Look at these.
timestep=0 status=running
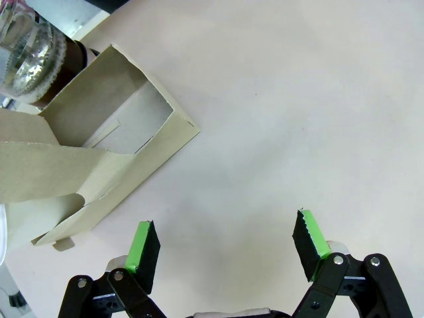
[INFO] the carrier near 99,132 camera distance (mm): 259
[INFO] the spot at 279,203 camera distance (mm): 228
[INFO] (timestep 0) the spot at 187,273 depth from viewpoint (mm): 237
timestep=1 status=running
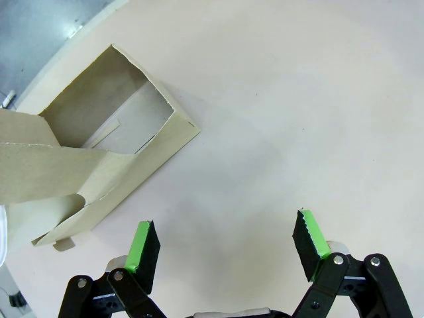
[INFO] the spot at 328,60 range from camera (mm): 227
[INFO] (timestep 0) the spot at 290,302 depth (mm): 219
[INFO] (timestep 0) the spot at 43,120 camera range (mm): 167
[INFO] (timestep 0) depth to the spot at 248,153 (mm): 235
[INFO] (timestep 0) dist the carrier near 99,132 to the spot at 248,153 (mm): 171
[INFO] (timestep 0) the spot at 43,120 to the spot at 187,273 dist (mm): 205
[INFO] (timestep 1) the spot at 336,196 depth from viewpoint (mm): 219
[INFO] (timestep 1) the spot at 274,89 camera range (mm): 234
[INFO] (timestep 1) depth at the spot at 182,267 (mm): 238
